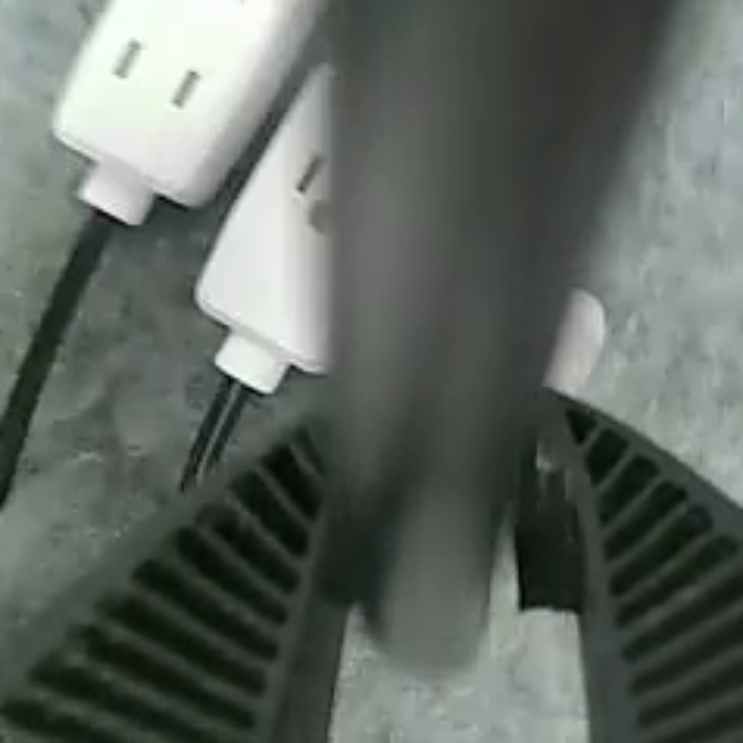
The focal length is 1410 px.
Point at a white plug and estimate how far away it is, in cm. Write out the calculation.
Location: (188, 51)
Opposite edges: (99, 24), (261, 117)
Span in pixels = √((261 − 99)² + (117 − 24)²) = 187 px
True span ≈ 3.2 cm
Distance = focal length × true span / span in pixels = 1410 × 3.2 / 187 = 24.1 cm
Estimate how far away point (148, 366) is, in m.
0.261
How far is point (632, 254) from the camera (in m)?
0.257
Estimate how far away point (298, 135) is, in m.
0.247
